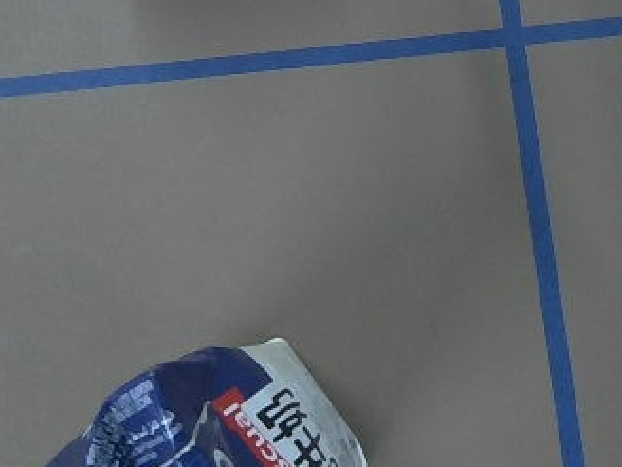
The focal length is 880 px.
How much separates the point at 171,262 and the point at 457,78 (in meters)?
0.17

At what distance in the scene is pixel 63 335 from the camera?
43.9 cm

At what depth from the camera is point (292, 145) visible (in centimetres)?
43.8

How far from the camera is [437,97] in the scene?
43.3cm

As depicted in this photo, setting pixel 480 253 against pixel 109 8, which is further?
pixel 109 8

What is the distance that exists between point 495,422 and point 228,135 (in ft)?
0.62

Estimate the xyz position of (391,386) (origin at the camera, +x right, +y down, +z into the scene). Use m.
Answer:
(0.038, 0.071, 0.417)

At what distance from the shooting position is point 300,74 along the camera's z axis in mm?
442

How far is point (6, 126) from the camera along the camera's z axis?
0.46 meters

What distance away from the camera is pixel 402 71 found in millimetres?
436

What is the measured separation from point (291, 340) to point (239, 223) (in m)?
0.06

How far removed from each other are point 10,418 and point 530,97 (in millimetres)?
291

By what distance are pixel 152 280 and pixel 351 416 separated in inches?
4.54

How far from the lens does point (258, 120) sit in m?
0.44

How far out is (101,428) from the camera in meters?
0.23

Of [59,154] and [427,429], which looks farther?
[59,154]

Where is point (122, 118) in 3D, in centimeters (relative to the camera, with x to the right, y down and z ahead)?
(-9.4, -5.8, 44.9)

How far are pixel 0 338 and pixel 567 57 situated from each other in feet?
1.01

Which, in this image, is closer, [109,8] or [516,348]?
[516,348]

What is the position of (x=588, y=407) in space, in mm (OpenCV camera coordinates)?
(128, 80, 406)

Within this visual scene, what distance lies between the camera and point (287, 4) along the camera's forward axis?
448 mm
